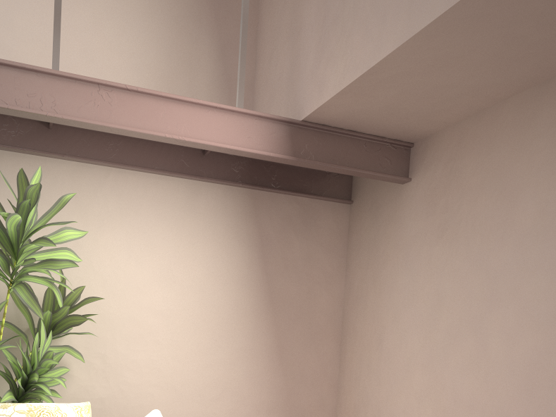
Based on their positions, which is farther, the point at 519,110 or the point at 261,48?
the point at 261,48

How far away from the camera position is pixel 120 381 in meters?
3.66

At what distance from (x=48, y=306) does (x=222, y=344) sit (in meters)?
1.10

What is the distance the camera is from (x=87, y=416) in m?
2.68

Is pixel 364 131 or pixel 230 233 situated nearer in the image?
pixel 364 131

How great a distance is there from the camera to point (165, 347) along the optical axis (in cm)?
379

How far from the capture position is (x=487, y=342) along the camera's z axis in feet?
9.37

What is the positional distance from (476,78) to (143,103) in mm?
1511

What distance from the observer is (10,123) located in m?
3.71

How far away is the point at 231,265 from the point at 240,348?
0.52 m

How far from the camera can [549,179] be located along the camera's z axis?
2.72 m

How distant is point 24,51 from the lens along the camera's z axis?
391 centimetres

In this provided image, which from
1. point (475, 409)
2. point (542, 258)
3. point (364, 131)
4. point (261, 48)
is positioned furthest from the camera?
point (261, 48)

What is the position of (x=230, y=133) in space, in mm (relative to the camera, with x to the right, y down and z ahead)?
(-235, -356, 3409)

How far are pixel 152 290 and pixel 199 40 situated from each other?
1.56 m

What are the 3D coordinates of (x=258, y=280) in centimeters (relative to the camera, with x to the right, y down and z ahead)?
(-12, 45, 408)

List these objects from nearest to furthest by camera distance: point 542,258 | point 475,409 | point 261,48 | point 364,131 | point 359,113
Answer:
point 542,258
point 475,409
point 359,113
point 364,131
point 261,48

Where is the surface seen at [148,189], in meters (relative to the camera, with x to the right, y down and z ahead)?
(-0.76, -0.10, 3.93)

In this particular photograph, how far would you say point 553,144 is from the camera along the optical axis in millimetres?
2742

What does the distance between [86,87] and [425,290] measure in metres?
1.92

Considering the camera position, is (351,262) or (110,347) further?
(351,262)

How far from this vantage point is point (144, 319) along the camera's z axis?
3780mm

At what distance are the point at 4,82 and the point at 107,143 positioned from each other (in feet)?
2.82
